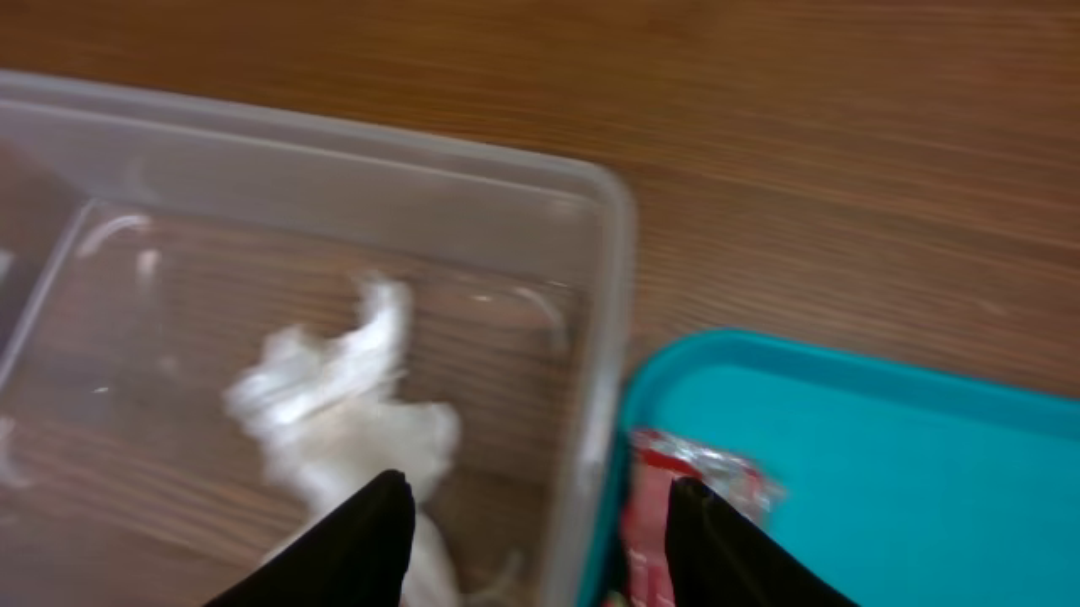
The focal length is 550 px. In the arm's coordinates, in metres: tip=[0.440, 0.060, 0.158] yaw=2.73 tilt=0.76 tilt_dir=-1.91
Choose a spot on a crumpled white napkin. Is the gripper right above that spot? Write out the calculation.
Crumpled white napkin: pixel (346, 397)
Spot straight below the gripper: (561, 485)
Error right in the image ≈ -0.102 m
Error up in the image ≈ 0.038 m
Image right, in the arm's axes = (cos(yaw), sin(yaw)) = (cos(2.73), sin(2.73)) = (-0.916, 0.400)
Image up, in the arm's axes = (-sin(yaw), cos(yaw)) = (-0.400, -0.916)
Move = error right × image right + error up × image up = -0.102 × (-0.916, 0.400) + 0.038 × (-0.400, -0.916) = (0.078, -0.076) m
New position = tip + move = (0.440, 0.060) + (0.078, -0.076) = (0.518, -0.016) m
Distance to move = √(0.078² + (-0.076)²) = 0.109 m
Lined up (within 0.02 m)? 0.109 ≥ 0.02, so no
